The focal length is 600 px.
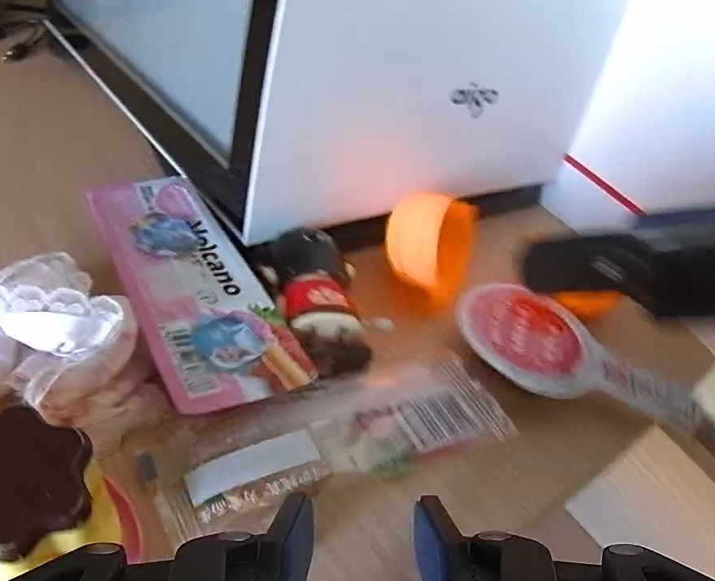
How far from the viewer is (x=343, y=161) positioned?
0.230 m

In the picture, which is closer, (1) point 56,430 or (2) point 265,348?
(1) point 56,430

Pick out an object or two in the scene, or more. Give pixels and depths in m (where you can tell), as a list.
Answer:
- pink Volcano packet (196, 282): 0.191 m
- white aigo computer case (437, 32): 0.215 m
- red-and-black figurine (317, 300): 0.202 m
- brown-topped pudding toy (13, 477): 0.108 m
- clear barcode packet (357, 428)
- round red-printed lid (526, 337): 0.228 m

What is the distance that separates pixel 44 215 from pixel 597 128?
290 millimetres

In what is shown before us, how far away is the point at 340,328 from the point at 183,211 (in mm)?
81

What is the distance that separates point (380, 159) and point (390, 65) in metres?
0.042

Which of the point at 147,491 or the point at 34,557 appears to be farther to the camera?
the point at 147,491

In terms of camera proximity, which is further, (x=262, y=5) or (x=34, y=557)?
(x=262, y=5)

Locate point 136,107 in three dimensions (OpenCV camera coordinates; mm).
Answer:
(-113, -98, 289)

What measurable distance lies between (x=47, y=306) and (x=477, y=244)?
210 mm

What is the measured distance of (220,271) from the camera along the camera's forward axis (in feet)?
0.659

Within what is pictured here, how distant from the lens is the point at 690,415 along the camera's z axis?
241 mm

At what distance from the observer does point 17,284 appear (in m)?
0.154

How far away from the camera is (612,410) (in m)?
0.228

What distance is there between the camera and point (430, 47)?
0.217 meters

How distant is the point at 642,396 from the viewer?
23.1 cm

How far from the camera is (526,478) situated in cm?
19.2

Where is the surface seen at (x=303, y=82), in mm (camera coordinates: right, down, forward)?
(-18, -70, 195)
